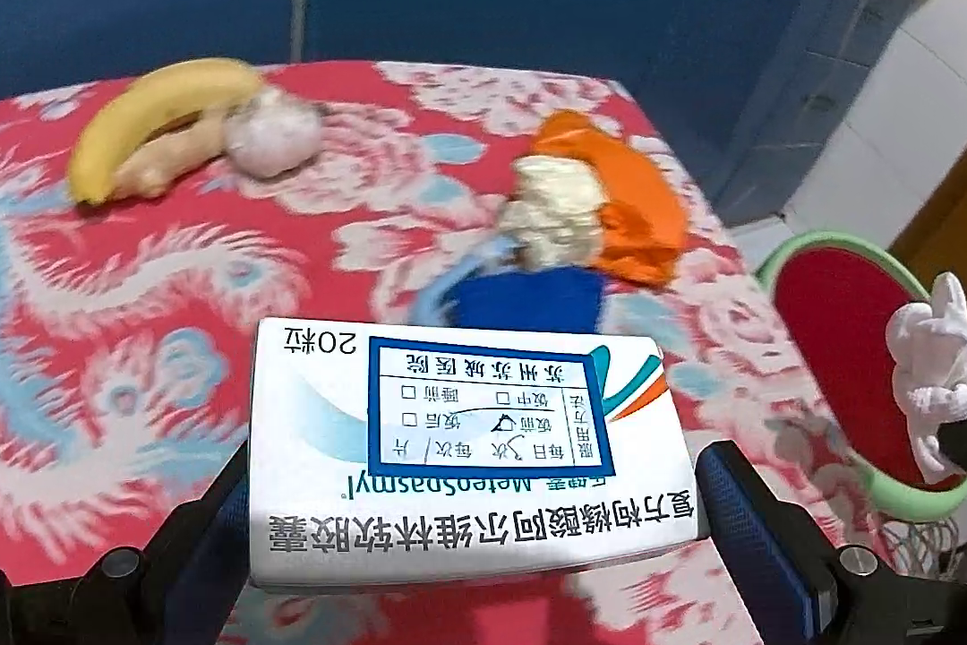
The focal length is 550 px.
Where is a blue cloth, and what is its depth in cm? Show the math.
Location: (564, 296)
Edges: (445, 300), (602, 300)
Apparent size = 602 - 445 = 157 px
Actual size ≈ 6.6 cm
Distance = focal length · actual size / apparent size = 550 · 6.6 / 157 = 23.1 cm
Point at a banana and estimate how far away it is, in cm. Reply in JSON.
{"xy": [172, 94], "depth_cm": 27.3}
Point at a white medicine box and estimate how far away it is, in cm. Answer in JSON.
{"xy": [406, 454], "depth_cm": 9.2}
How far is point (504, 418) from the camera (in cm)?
10.2
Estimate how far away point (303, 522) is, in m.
0.080
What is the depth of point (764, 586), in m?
0.076
